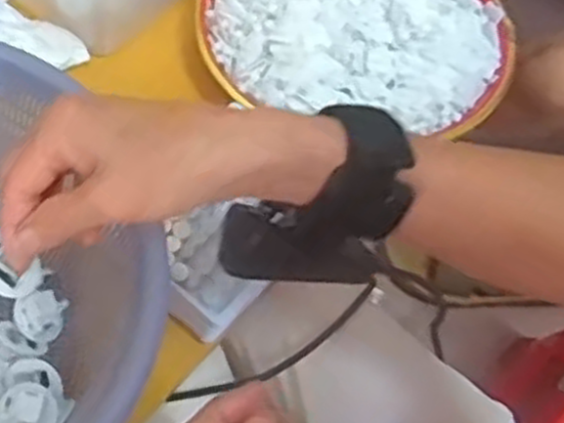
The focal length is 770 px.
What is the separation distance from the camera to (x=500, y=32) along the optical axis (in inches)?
23.83

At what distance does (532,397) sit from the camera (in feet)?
2.61

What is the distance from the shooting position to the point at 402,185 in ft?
1.11

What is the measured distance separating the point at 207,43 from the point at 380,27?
0.398 feet

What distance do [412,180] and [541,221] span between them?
0.168 ft

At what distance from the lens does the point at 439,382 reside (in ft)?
1.76

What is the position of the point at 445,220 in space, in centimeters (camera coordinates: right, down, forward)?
(6.2, 0.3, 34.9)

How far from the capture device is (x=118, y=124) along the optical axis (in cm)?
31.4

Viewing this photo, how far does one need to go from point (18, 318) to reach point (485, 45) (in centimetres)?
37.5

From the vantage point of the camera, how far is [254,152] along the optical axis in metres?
0.32

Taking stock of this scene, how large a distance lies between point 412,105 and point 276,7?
0.11 meters

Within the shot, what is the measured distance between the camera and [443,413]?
522 mm

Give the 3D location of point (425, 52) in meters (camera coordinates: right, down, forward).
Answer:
(0.092, -0.111, 0.586)

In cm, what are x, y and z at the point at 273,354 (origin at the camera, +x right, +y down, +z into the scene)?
(-1.0, 9.3, 52.7)

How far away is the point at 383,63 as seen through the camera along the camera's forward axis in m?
0.58

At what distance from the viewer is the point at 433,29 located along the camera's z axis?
1.950 feet
